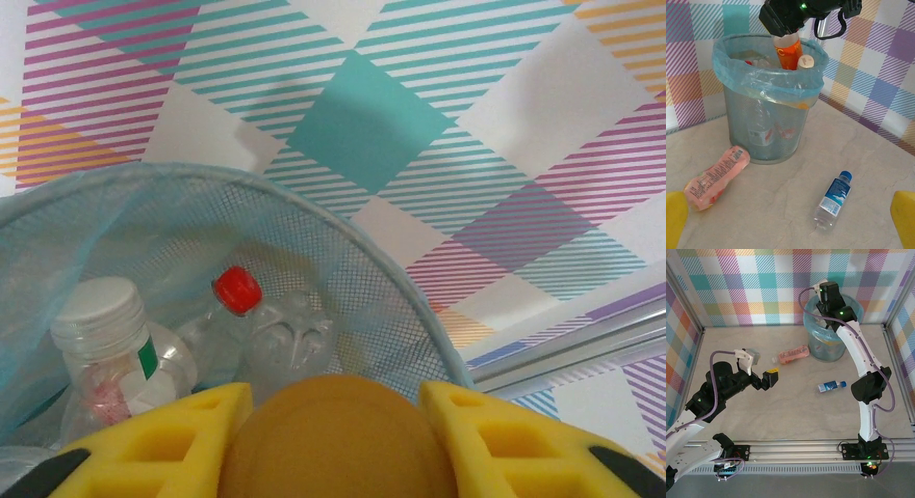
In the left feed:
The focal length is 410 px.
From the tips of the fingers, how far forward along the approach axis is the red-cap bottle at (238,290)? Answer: 15.9 centimetres
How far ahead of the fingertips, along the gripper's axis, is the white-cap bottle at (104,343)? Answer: 8.5 centimetres
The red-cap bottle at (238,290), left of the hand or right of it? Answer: left
